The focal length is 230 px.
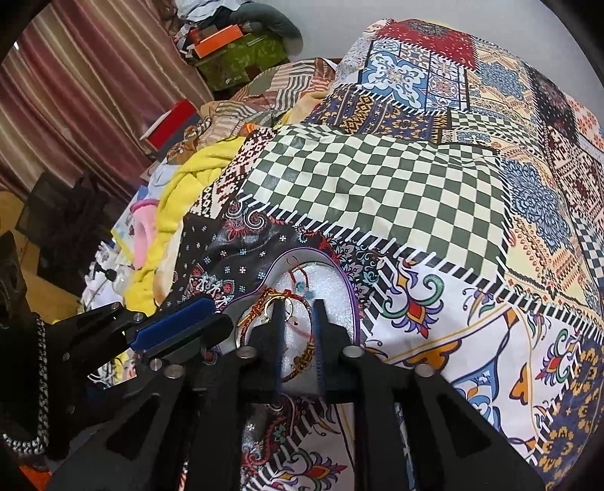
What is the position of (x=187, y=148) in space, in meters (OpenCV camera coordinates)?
(-0.349, -0.327, 0.652)

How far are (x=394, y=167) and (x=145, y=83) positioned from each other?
1.72 meters

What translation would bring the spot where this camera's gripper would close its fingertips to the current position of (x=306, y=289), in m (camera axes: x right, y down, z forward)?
(0.007, -0.009, 0.028)

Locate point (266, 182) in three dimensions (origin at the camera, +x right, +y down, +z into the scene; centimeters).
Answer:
(-2.7, -6.6, 22.2)

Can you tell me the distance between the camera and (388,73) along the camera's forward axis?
0.31 metres

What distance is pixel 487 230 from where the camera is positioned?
12.7 cm

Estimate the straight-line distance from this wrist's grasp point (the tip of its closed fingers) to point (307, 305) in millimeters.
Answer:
24

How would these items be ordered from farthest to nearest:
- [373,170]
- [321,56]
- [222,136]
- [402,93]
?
[321,56]
[222,136]
[402,93]
[373,170]

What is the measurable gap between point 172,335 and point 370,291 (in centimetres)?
13.5

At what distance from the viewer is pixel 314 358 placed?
133 mm

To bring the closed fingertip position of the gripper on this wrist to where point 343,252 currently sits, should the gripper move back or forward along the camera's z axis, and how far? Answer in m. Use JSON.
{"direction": "forward", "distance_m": 0.046}

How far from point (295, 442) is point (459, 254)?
0.17 metres

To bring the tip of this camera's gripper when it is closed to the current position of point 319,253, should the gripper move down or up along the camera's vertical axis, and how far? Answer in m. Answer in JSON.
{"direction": "up", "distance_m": 0.034}

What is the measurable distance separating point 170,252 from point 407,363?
307mm

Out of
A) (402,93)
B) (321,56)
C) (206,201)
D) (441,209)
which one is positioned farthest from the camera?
(321,56)

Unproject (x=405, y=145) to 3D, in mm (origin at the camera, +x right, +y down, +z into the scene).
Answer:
(111, -104, 197)

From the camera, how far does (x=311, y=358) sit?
0.13 m

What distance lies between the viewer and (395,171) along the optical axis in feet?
0.59

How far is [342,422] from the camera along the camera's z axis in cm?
12.4

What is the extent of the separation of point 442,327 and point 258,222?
17.4cm

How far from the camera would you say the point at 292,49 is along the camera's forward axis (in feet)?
3.82

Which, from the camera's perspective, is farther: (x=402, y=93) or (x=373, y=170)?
(x=402, y=93)

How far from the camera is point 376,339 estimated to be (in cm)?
14.8

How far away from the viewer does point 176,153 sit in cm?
67.0

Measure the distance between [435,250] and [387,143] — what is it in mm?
128

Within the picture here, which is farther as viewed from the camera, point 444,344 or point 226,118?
point 226,118

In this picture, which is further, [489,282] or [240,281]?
[240,281]
